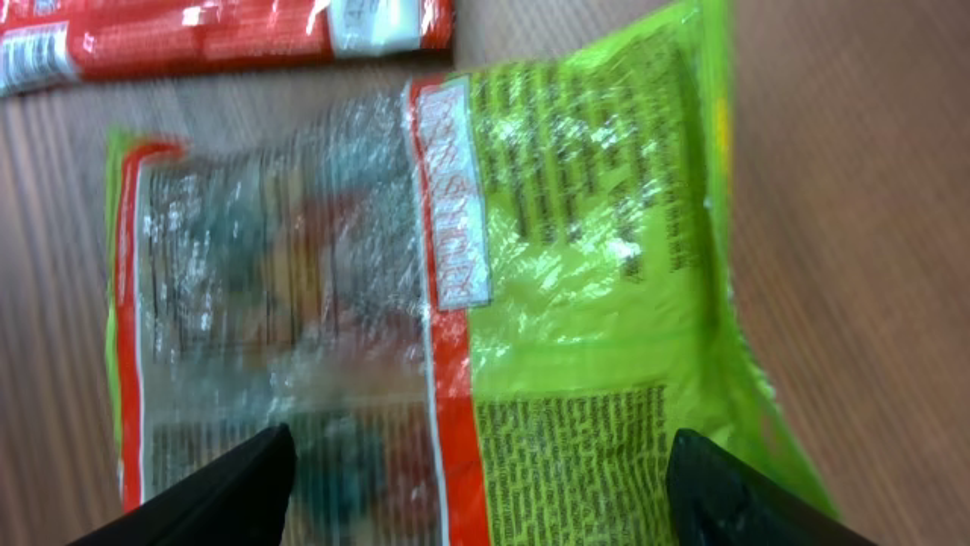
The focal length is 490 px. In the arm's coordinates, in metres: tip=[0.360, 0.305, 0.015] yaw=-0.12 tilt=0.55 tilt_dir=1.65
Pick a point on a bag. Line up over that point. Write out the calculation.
Bag: at (93, 40)
Where the gripper would land: (483, 445)
Gap right in the image ≈ -0.118 m
Gap up in the image ≈ 0.107 m
Image right, in the arm's axes = (cos(yaw), sin(yaw)) = (cos(-0.12), sin(-0.12)) = (0.993, -0.120)
Image up, in the arm's axes = (-sin(yaw), cos(yaw)) = (0.120, 0.993)
Move = gap right * image right + gap up * image up = -0.118 * (0.993, -0.120) + 0.107 * (0.120, 0.993) = (-0.104, 0.120) m
Target = tip + move = (0.360, 0.305) + (-0.104, 0.120) = (0.256, 0.425) m
Length of the move = sqrt((-0.104)^2 + 0.120^2) = 0.159 m
Lined up before moving (within 0.02 m)? 0.159 >= 0.02, so no
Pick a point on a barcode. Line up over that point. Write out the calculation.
Barcode: at (35, 59)
Where the gripper would land: (483, 445)
Gap right in the image ≈ -0.138 m
Gap up in the image ≈ 0.103 m
Image right, in the arm's axes = (cos(yaw), sin(yaw)) = (cos(-0.12), sin(-0.12)) = (0.993, -0.120)
Image up, in the arm's axes = (-sin(yaw), cos(yaw)) = (0.120, 0.993)
Move = gap right * image right + gap up * image up = -0.138 * (0.993, -0.120) + 0.103 * (0.120, 0.993) = (-0.125, 0.119) m
Target = tip + move = (0.360, 0.305) + (-0.125, 0.119) = (0.235, 0.424) m
Length of the move = sqrt((-0.125)^2 + 0.119^2) = 0.173 m
Lined up before moving (within 0.02 m)? 0.173 >= 0.02, so no
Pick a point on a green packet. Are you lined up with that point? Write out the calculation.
Green packet: at (422, 281)
Where the gripper would land: (483, 445)
Gap right in the image ≈ -0.013 m
Gap up in the image ≈ 0.035 m
Image right, in the arm's axes = (cos(yaw), sin(yaw)) = (cos(-0.12), sin(-0.12)) = (0.993, -0.120)
Image up, in the arm's axes = (-sin(yaw), cos(yaw)) = (0.120, 0.993)
Move = gap right * image right + gap up * image up = -0.013 * (0.993, -0.120) + 0.035 * (0.120, 0.993) = (-0.009, 0.036) m
Target = tip + move = (0.360, 0.305) + (-0.009, 0.036) = (0.351, 0.341) m
Length of the move = sqrt((-0.009)^2 + 0.036^2) = 0.037 m
Lined up (within 0.02 m)? 0.037 >= 0.02, so no
